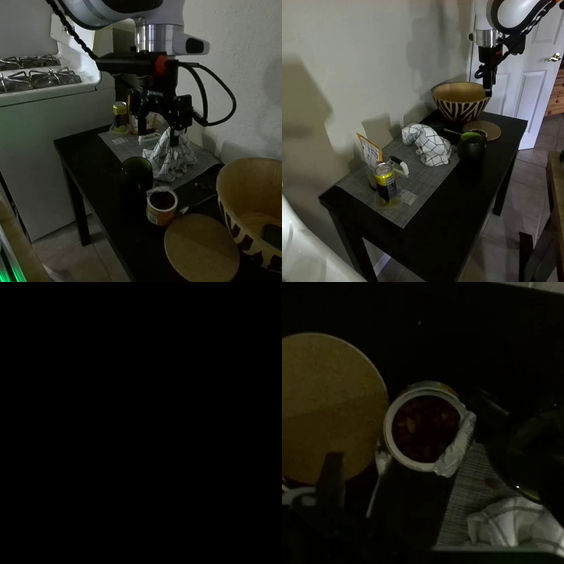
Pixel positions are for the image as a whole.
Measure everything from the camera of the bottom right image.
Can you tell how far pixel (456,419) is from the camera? The depth of pixel (456,419) is 37.5 cm.
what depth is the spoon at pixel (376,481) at The camera sees the spoon at pixel (376,481) at a depth of 44.2 cm.
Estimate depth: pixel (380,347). From where the picture was taken, pixel (380,347) is about 40.8 cm away.
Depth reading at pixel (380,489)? Measured from the camera, pixel (380,489) is 44.4 cm away.
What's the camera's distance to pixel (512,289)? Pixel (512,289) sits 39.1 cm from the camera.
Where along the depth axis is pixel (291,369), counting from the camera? Relative to the camera, pixel (291,369) sits at a depth of 40.9 cm.
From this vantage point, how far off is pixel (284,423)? Pixel (284,423) lies at roughly 42.2 cm from the camera.
